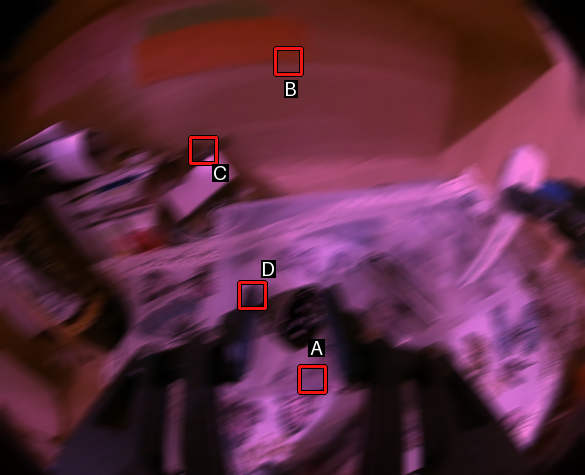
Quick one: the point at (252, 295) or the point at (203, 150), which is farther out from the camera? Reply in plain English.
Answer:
The point at (203, 150).
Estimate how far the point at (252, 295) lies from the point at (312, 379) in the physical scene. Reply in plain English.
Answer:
Looks like 10.5 centimetres.
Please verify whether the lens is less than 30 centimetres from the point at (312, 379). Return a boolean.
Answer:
True
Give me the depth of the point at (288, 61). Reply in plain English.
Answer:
That's 21.3 centimetres.
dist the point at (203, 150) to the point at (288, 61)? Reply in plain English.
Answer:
They're about 15.2 centimetres apart.
